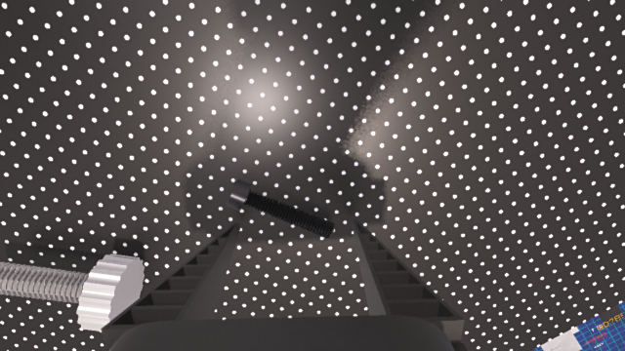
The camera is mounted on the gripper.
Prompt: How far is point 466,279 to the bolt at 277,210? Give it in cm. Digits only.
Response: 12.7

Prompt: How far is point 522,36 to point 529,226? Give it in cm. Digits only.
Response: 10.6

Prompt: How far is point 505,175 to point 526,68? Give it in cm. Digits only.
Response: 5.7

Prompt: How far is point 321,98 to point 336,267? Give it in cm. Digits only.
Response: 10.0

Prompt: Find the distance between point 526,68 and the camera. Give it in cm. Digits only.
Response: 16.2

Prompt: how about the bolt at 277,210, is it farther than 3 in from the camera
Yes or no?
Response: yes

